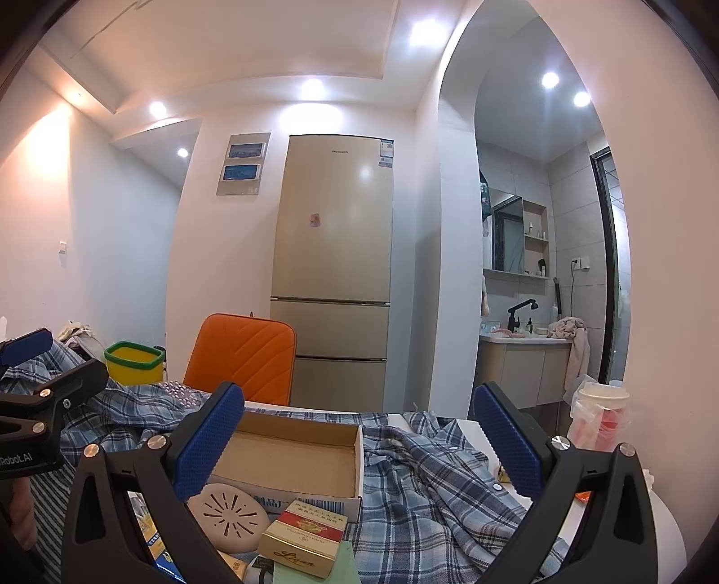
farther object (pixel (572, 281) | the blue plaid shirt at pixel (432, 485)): Pixel (572, 281)
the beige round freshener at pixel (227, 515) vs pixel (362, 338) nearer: The beige round freshener at pixel (227, 515)
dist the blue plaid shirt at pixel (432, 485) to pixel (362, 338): 0.93 m
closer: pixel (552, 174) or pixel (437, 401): Pixel (437, 401)
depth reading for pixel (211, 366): 0.67 m
